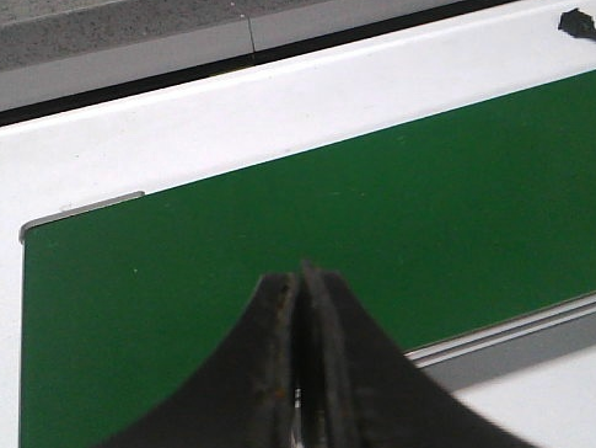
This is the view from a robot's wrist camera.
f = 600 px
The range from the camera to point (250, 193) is thirty-eight centimetres.
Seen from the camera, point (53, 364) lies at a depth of thirty-two centimetres.
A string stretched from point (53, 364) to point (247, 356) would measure twenty-seven centimetres.
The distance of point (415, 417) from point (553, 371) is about thirty-three centimetres.
